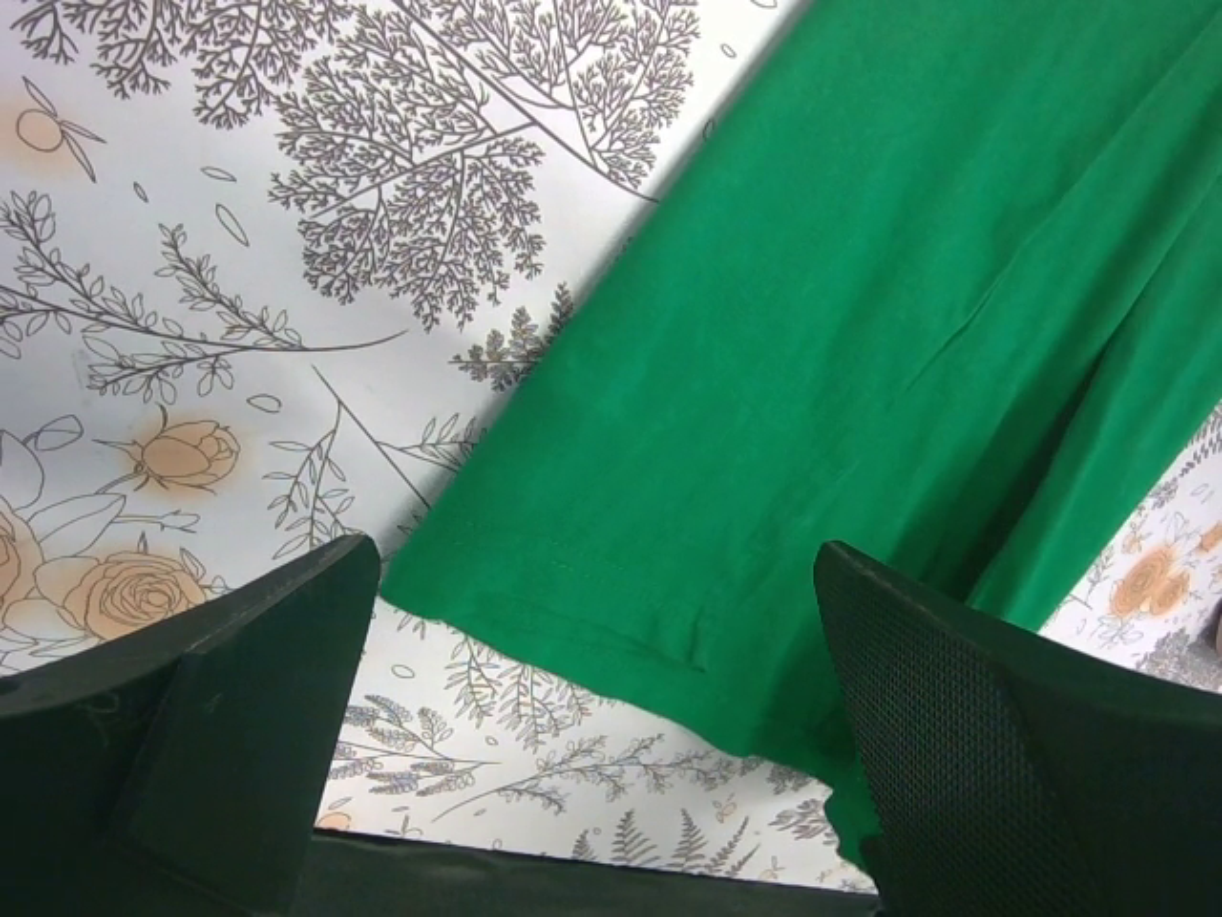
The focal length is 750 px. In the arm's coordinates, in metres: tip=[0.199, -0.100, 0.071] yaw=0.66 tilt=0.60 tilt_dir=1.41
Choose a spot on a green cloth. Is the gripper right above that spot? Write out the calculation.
Green cloth: at (909, 323)
Going straight down, the gripper lands at: (495, 444)
Error right in the image ≈ 0.132 m
Error up in the image ≈ 0.018 m
Image right, in the arm's axes = (cos(yaw), sin(yaw)) = (cos(0.66), sin(0.66)) = (0.790, 0.613)
Image up, in the arm's axes = (-sin(yaw), cos(yaw)) = (-0.613, 0.790)
Move = error right * image right + error up * image up = 0.132 * (0.790, 0.613) + 0.018 * (-0.613, 0.790) = (0.093, 0.095) m
Goal = tip + move = (0.199, -0.100) + (0.093, 0.095) = (0.292, -0.005) m
Distance to move = sqrt(0.093^2 + 0.095^2) = 0.133 m
Lined up (within 0.02 m)? 0.133 >= 0.02, so no
